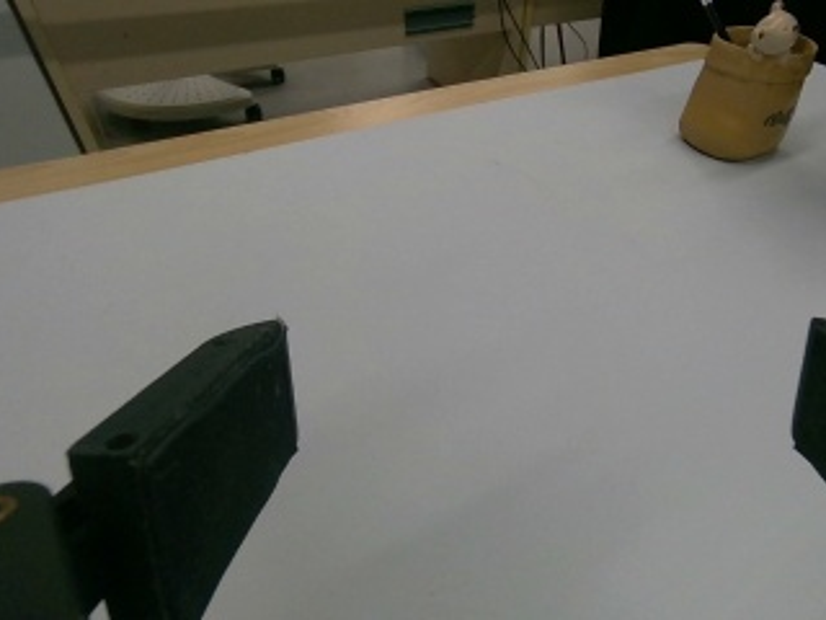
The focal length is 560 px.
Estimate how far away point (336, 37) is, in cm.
142.1
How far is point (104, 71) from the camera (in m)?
1.20
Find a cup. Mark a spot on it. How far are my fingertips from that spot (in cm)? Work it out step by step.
Where the fingertips would meet: pixel (533, 347), depth: about 11.4 cm
Cup: pixel (744, 94), depth: about 39.5 cm
Forward = object depth - fingertip depth = 39.5 - 11.4 = 28.1 cm
Right of the fingertips: about 17.4 cm
Down from the fingertips: about -16.0 cm
Straight-line distance = sqrt(forward^2 + right^2 + down^2) = sqrt(28.1^2 + 17.4^2 + (-16.0)^2) = 36.7 cm
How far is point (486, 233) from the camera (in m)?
0.34
